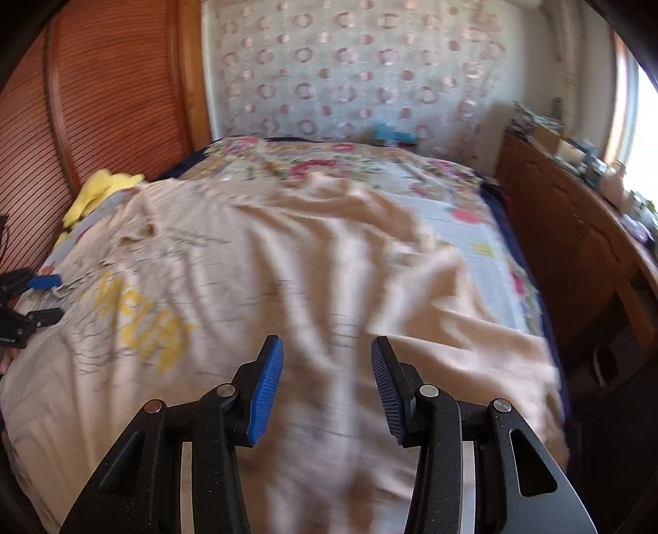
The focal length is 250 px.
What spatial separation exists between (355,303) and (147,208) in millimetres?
334

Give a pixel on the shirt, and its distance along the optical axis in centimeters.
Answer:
(309, 263), 19.8 centimeters

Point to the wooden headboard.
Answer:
(103, 95)

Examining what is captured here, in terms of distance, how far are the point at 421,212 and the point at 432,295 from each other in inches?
4.98

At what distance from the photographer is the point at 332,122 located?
5.411 feet

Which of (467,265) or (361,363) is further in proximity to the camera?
(467,265)

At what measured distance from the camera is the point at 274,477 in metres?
0.10

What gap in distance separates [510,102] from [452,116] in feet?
1.70

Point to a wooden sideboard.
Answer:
(576,230)

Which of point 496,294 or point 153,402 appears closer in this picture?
point 153,402

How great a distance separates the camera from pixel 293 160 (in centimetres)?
103.9

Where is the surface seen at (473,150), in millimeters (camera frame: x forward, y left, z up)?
(1502, -1105, 981)

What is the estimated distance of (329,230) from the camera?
22.5 cm

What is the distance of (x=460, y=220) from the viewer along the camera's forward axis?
25.8 centimetres

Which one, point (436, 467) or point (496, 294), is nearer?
point (436, 467)

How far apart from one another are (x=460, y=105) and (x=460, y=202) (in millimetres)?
1148

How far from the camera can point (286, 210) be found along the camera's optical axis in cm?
25.8

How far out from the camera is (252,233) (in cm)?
23.6

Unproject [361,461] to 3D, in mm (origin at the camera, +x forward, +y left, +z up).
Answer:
(105, -17, -92)

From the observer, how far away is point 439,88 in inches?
49.72
